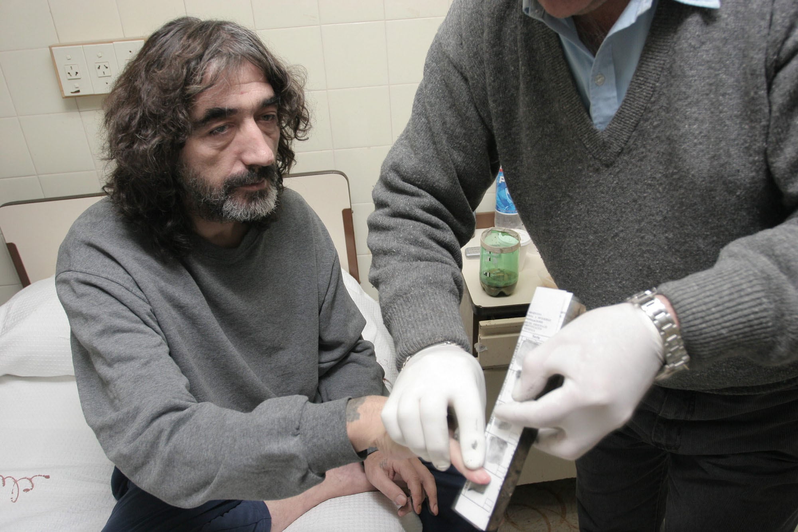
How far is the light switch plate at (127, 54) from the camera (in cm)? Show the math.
Endpoints: (120, 41), (120, 72)
Actual span ≈ 9.6 cm
Apparent span = 72 - 41 = 31 px
Focal length ≈ 480 px
Distance = focal length × actual span / apparent span = 480 × 9.6 / 31 = 148.6 cm
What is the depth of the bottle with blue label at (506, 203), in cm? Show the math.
Endpoints: (501, 168), (498, 227)
Actual span ≈ 20.0 cm
Apparent span = √((501 - 498)² + (227 - 168)²) = 59 px
Distance = focal length × actual span / apparent span = 480 × 20.0 / 59 = 162.7 cm
